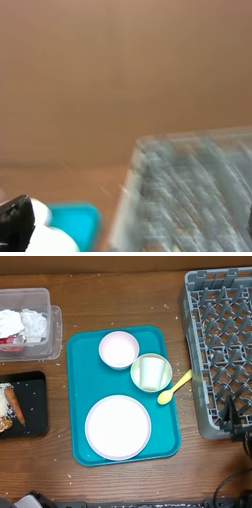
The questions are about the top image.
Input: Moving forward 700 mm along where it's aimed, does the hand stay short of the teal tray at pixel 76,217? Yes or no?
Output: no
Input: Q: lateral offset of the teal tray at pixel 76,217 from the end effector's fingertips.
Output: I'd say 14 cm left.
